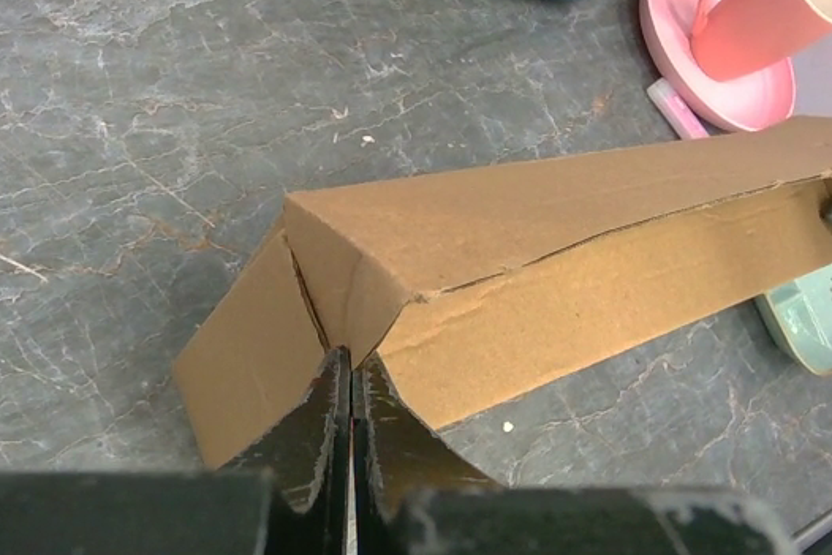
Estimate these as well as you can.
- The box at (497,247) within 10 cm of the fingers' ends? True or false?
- True
